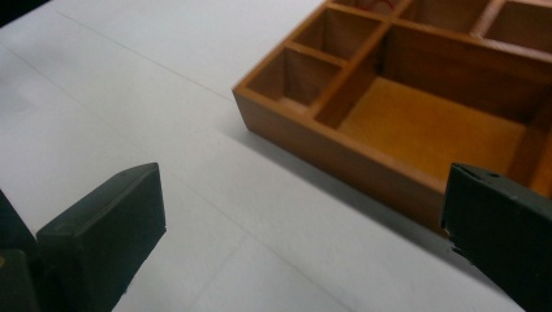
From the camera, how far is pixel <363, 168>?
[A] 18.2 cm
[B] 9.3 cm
A
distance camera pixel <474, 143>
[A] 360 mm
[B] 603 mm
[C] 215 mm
C
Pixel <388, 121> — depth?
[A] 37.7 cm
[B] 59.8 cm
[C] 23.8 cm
C
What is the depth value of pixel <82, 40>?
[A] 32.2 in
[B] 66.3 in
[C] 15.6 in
C
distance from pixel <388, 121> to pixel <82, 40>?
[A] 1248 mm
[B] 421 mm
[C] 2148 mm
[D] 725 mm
B
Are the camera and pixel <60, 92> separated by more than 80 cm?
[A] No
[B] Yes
A
